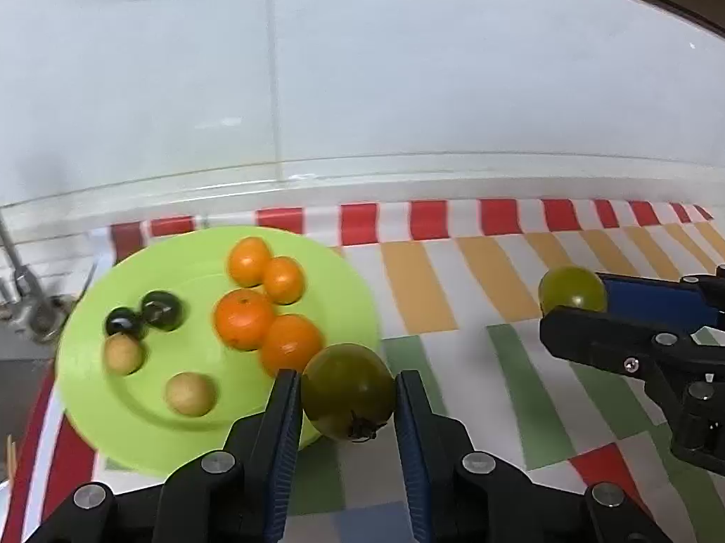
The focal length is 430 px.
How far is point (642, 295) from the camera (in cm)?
13.9
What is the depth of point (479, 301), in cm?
31.6
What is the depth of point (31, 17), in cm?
22.6
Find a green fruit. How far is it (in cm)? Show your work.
Pixel: (346, 383)
Endpoints: (348, 343), (348, 440)
Apparent size = 440 - 343 = 97 px
Actual size ≈ 2.8 cm
Distance from the camera = focal length * actual size / apparent size = 430 * 2.8 / 97 = 12.4 cm
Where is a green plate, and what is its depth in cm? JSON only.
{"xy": [124, 415], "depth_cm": 21.8}
